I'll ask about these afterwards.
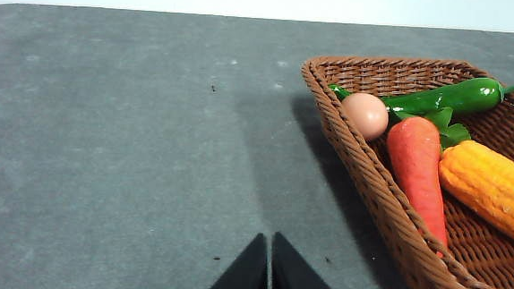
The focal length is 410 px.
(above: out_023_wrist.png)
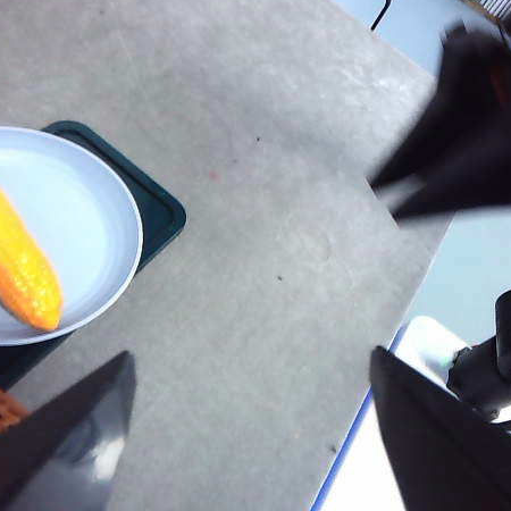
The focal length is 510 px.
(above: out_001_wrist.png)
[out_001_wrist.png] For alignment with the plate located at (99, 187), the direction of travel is left.
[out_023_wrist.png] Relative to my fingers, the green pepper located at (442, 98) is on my right.
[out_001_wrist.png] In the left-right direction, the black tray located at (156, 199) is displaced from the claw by 98 millimeters to the left.
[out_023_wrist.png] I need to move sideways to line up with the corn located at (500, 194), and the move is 156 millimeters to the right.
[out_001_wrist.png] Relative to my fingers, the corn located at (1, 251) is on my left.
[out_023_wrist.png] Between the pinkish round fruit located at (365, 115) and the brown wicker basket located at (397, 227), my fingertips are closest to the brown wicker basket.
